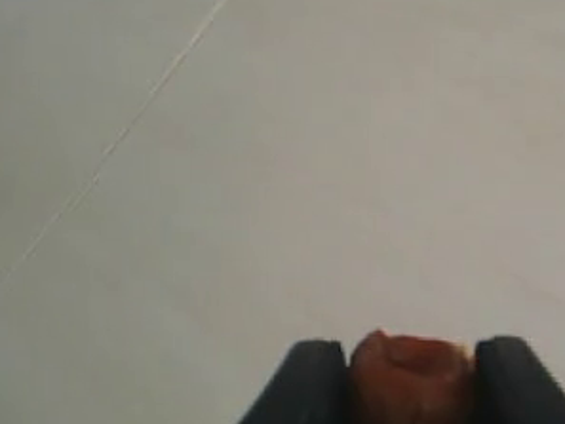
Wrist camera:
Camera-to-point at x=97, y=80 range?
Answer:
Depth: 27.4 inches.
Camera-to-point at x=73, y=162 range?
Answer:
Depth: 26.0 inches.
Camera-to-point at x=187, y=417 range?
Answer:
Depth: 18.7 inches.
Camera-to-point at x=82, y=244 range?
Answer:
Depth: 23.8 inches.
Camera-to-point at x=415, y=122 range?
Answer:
Depth: 18.7 inches.
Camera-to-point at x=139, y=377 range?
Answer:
Depth: 20.1 inches.
